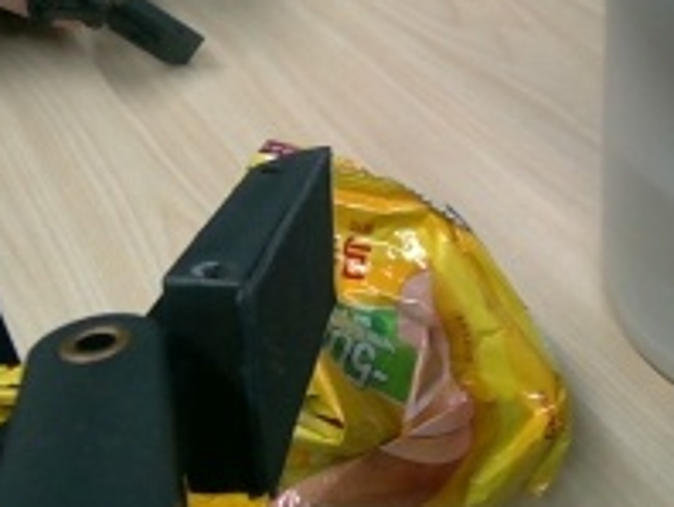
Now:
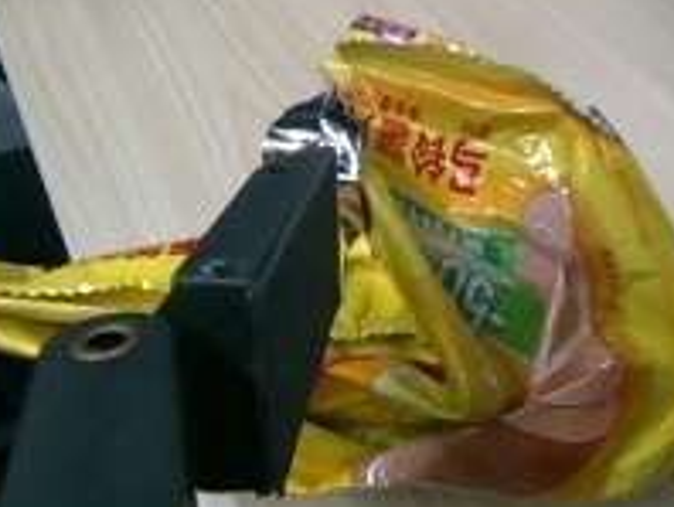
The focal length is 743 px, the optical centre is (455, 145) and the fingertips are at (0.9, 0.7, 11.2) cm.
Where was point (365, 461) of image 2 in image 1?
[276, 491]
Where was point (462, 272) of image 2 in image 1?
[349, 340]
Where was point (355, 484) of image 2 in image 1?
out of view
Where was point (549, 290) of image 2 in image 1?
[418, 349]
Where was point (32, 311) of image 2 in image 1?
[2, 398]
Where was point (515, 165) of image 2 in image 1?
[393, 253]
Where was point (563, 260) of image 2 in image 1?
[427, 324]
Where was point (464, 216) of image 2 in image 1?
[354, 296]
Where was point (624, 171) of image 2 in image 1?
[474, 253]
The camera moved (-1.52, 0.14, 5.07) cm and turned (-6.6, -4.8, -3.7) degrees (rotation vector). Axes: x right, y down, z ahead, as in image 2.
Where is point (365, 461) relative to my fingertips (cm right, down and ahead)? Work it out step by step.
In image 1: (276, 491)
Lens distortion: small
With the camera's turn undone = (276, 491) rotated by (6.6, 4.8, 3.7) degrees = (329, 378)
Shift in y = 378 - 461 = -83 px
Pixels from centre = 378 - 145 = 233 px
Depth = (focal length · move down - pixels from centre · move ahead) / shift = (743 · 0.14 - 233 · 5.07) / (-83) = (104.02 - 1181.31) / (-83) = -1077.29 / (-83) = 13.0 cm
Right of the camera = (x - centre x) · depth / focal length = (365 - 455) · 13.0 / 743 = -1.6 cm
Down from the camera = (y - centre y) · depth / focal length = (461 - 145) · 13.0 / 743 = 5.5 cm
Offset = (right, down, depth) - fingertips = (-1.6, 5.5, 13.0) - (0.9, 0.7, 11.2) = (-2.5, 4.8, 1.8) cm
Would the fingertips close on that exact spot? no
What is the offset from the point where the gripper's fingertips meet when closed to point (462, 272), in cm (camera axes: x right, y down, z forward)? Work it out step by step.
In image 1: (349, 340)
Lens distortion: small
With the camera's turn undone = (349, 340) rotated by (6.6, 4.8, 3.7) degrees = (404, 245)
Shift in x = 404 - 462 = -58 px
Pixels from centre = 404 - 455 = -51 px
Depth = (focal length · move right - pixels from centre · move ahead) / shift = (743 · (-1.52) - (-51) · 5.07) / (-58) = (-1129.36 - (-258.57)) / (-58) = -870.79 / (-58) = 15.0 cm
Right of the camera = (x - centre x) · depth / focal length = (462 - 455) · 15.0 / 743 = 0.1 cm
Down from the camera = (y - centre y) · depth / focal length = (272 - 145) · 15.0 / 743 = 2.6 cm
Offset = (right, down, depth) - fingertips = (0.1, 2.6, 15.0) - (0.9, 0.7, 11.2) = (-0.8, 1.9, 3.8) cm
Would the fingertips close on that exact spot? no
